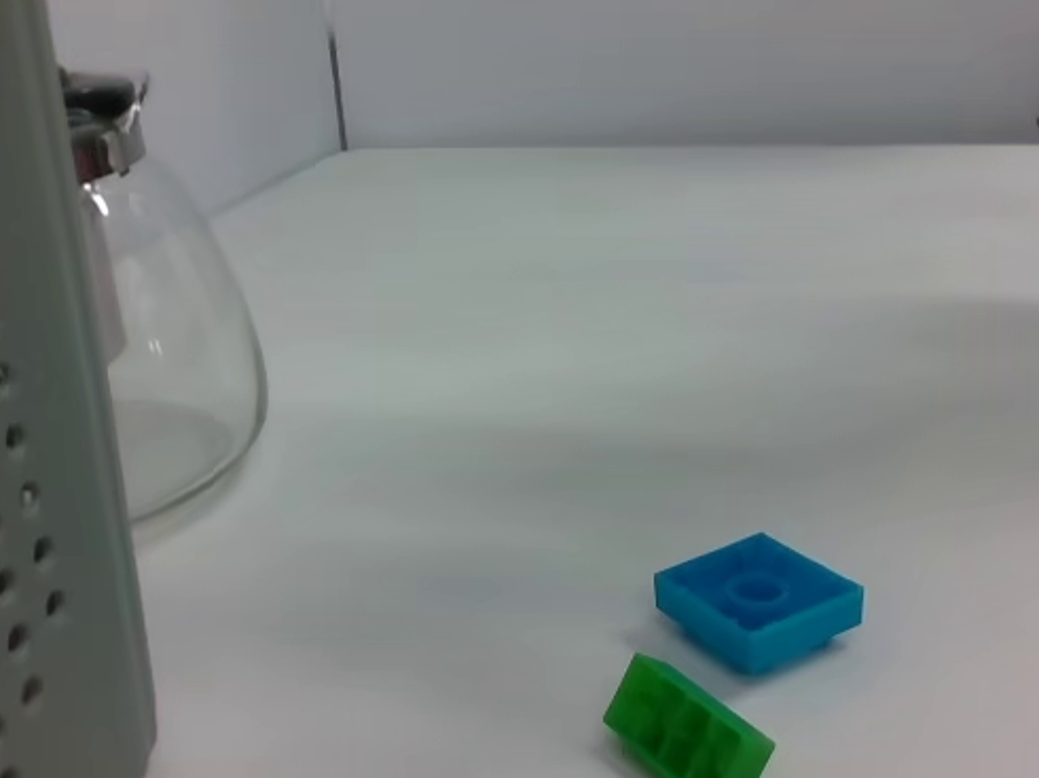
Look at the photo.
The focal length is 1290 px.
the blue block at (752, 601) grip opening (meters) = 0.035
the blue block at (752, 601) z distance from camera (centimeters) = 28.0
